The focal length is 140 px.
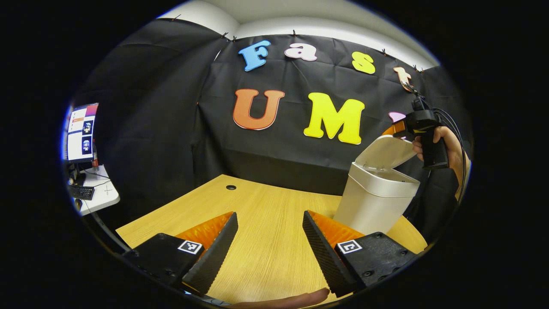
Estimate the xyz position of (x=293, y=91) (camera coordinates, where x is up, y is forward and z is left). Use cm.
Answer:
(43.0, 68.7, -11.7)

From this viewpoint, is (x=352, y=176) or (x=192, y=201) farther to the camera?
(x=192, y=201)

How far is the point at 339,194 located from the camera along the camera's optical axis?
2.348 feet

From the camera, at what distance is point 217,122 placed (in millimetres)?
737

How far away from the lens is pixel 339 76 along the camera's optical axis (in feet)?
2.056

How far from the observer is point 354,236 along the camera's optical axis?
0.259 ft

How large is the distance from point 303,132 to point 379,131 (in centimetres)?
47.0

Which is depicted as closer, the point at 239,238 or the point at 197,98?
the point at 239,238

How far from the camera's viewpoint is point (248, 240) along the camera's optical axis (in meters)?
0.328

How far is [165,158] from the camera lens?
0.609 m

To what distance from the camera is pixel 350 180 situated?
37.2cm

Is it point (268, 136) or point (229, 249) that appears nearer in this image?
point (229, 249)

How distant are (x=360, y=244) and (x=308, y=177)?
0.678 metres

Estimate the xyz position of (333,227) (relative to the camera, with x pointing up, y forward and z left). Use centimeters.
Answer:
(-7.0, 10.0, -5.5)

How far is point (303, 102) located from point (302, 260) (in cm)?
78.8

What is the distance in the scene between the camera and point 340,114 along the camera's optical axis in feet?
2.179

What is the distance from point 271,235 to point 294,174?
42.7cm

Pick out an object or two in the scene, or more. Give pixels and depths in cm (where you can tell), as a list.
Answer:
- monitor (81, 133)
- keyboard (80, 192)
- white desktop bin (373, 201): 23.8 cm
- white side table (101, 193)
- wooden table (266, 240): 33.6 cm
